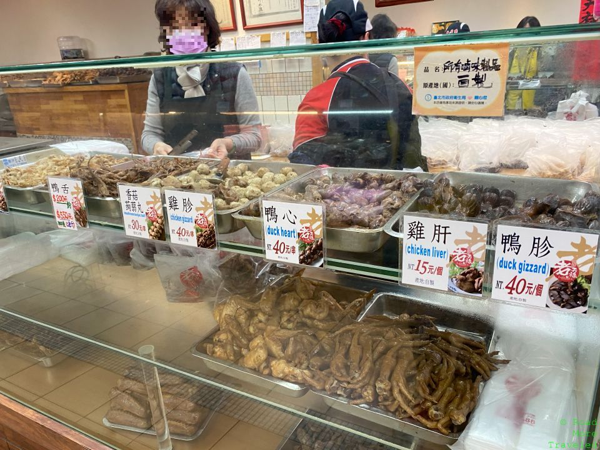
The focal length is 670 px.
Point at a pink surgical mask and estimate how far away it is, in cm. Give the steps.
Location: (187, 42)
Edges: (167, 40), (207, 44)
Size in pixels = sqrt((207 - 167)**2 + (44 - 40)**2) = 40 px
True size ~ 12.4 cm
Depth = focal length * true size / size in pixels = 670 * 12.4 / 40 = 207.7 cm
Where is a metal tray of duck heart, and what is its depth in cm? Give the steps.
Location: (335, 233)
Edges: (234, 216), (409, 201)
Size in pixels = sqrt((409 - 234)**2 + (216 - 201)**2) = 176 px
True size ~ 37.4 cm
Depth = focal length * true size / size in pixels = 670 * 37.4 / 176 = 142.4 cm
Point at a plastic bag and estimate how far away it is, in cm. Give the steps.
Location: (91, 147)
Edges: (50, 145), (129, 149)
Size in pixels = sqrt((129 - 50)**2 + (149 - 145)**2) = 79 px
True size ~ 24.3 cm
Depth = focal length * true size / size in pixels = 670 * 24.3 / 79 = 206.1 cm
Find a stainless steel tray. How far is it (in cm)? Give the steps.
Location: (502, 183)
Edges: (386, 224), (590, 183)
Size in pixels = sqrt((590 - 386)**2 + (224 - 183)**2) = 208 px
True size ~ 46.3 cm
Depth = focal length * true size / size in pixels = 670 * 46.3 / 208 = 149.1 cm
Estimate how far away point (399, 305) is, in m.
1.788
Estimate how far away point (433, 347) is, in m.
1.574
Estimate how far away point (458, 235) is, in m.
1.266
